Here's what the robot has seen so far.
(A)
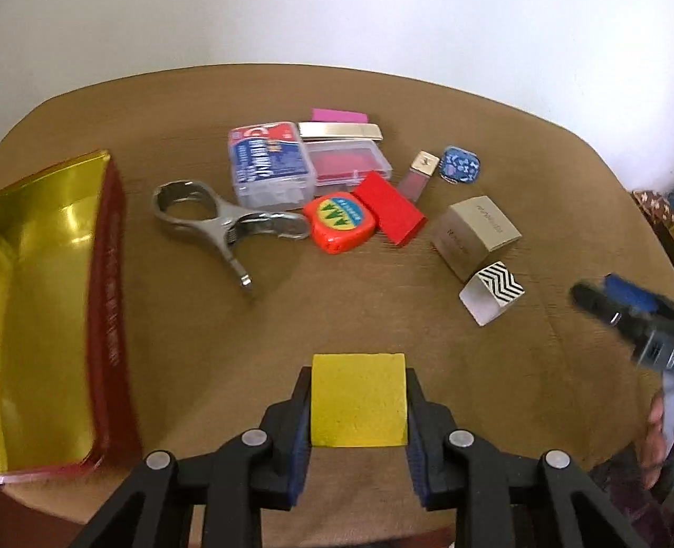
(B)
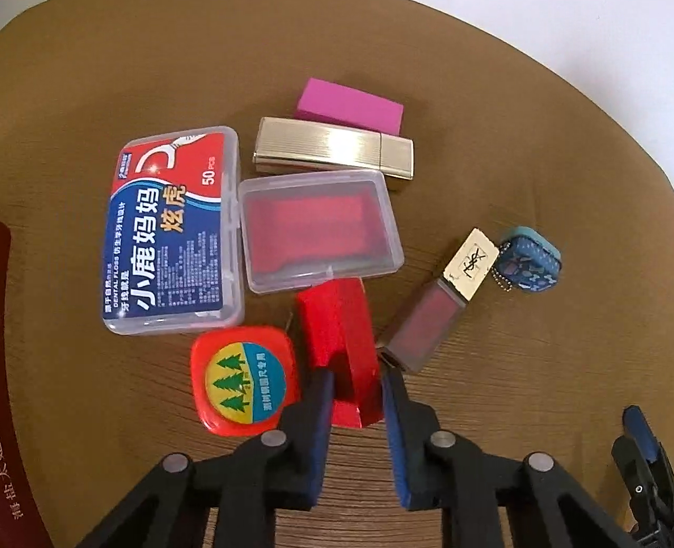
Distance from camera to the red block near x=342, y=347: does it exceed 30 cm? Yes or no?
No.
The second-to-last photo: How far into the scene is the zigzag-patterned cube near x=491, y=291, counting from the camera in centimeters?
Approx. 19.9 cm.
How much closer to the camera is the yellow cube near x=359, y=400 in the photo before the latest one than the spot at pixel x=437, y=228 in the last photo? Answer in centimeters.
9.6 cm.
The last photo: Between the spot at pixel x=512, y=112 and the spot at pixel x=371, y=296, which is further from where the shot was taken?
The spot at pixel x=512, y=112.
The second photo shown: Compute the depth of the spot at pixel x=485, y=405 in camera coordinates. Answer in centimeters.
Approx. 16.9 cm.
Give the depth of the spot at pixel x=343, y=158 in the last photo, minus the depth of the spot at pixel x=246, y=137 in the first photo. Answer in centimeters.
-9.7 cm.
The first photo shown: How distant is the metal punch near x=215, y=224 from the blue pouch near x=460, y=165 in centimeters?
Approx. 23.7 cm.
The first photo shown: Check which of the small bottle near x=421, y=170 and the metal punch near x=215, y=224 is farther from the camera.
The small bottle.
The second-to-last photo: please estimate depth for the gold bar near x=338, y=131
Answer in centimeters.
Approx. 29.6 cm.
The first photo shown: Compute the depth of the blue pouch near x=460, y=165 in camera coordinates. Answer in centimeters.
Approx. 30.0 cm.
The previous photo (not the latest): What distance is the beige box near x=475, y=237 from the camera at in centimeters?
Approx. 21.0 cm.
